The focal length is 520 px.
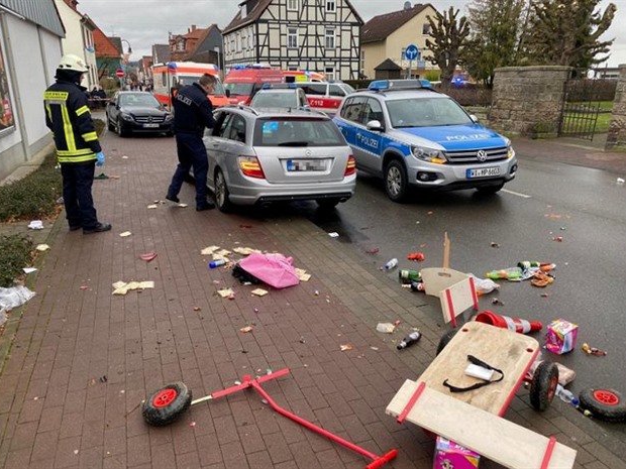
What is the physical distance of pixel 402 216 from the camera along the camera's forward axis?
8.40 metres

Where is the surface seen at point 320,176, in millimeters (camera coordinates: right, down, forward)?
(109, -847, 7539)

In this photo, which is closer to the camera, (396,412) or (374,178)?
(396,412)

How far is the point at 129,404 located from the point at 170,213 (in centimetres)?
507

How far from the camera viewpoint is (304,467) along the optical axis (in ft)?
9.22

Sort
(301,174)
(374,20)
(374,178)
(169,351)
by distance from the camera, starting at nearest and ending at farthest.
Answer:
(169,351) < (301,174) < (374,178) < (374,20)

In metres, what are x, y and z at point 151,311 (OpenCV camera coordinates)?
(-1.43, 0.68, 4.61)

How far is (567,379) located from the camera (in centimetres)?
377

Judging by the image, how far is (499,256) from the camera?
21.3 ft

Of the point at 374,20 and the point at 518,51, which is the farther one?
the point at 374,20

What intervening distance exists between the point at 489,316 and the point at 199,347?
87.4 inches

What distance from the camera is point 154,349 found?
13.0ft

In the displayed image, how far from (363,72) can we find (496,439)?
64618 millimetres

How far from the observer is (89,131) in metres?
6.49

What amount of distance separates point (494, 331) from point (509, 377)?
542 mm

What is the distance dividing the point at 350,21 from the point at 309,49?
530 centimetres

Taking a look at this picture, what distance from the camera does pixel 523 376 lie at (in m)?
3.11

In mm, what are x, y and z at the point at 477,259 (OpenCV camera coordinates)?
(2018, 310, 6414)

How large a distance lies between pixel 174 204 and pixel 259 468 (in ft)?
21.1

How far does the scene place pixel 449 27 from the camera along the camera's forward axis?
40.1 meters

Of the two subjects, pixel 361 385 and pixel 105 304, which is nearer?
pixel 361 385

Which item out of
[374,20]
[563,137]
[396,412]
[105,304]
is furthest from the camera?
[374,20]

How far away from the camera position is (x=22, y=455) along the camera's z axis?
2.85 meters
